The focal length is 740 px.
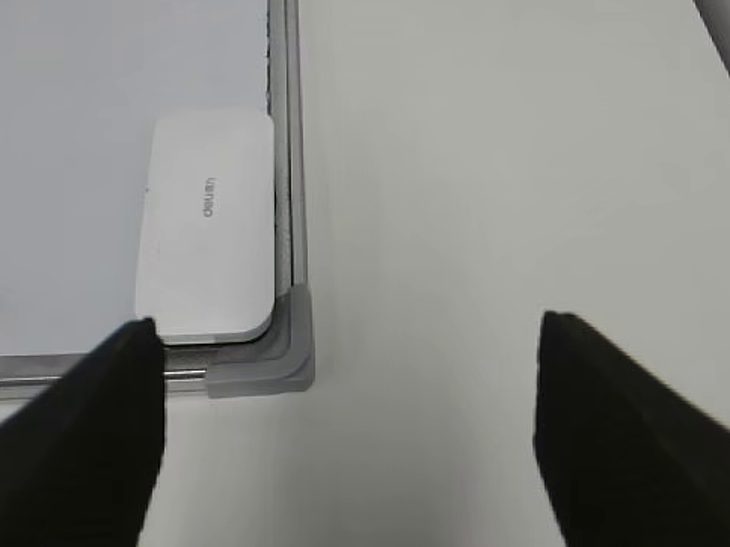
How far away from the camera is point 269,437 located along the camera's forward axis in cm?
33.1

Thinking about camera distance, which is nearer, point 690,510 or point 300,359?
point 690,510

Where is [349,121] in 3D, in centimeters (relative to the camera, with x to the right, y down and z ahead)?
(-0.9, -8.9, 42.9)

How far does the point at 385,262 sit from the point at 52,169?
7.31 inches

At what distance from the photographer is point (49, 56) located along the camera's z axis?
43.7cm

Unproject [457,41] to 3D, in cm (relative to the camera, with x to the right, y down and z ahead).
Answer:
(6.0, -15.0, 47.0)

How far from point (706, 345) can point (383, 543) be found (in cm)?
18.3

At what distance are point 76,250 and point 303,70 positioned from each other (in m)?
0.17

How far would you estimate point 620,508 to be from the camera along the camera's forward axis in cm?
9.4

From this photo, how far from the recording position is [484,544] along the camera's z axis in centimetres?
31.5

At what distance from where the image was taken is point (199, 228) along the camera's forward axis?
13.53 inches

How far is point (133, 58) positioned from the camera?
1.445 feet

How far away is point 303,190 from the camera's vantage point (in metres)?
0.40

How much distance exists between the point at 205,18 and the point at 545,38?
0.22m

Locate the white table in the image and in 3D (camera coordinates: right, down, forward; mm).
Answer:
[504, 148], at (81, -73, 426)

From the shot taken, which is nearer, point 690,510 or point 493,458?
point 690,510

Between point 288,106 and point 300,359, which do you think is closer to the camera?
point 300,359

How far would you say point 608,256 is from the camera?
15.41 inches
